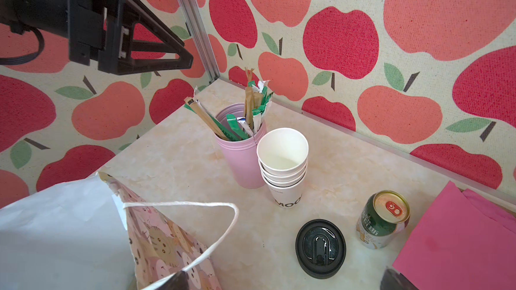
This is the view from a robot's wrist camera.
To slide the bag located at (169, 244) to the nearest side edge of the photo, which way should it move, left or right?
Left.

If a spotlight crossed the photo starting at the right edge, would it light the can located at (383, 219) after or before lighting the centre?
Before.

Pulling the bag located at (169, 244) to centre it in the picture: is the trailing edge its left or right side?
Left.

